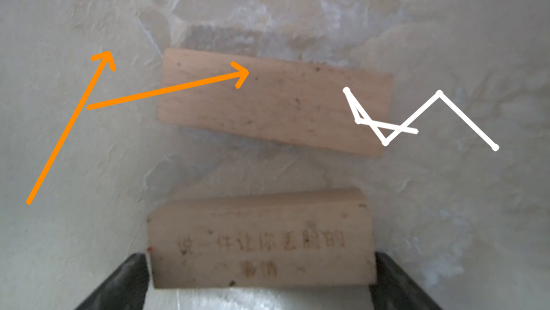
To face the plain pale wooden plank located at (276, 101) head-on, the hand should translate 1 cm right and 5 cm up.
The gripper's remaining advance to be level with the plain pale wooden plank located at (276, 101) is 2 cm.
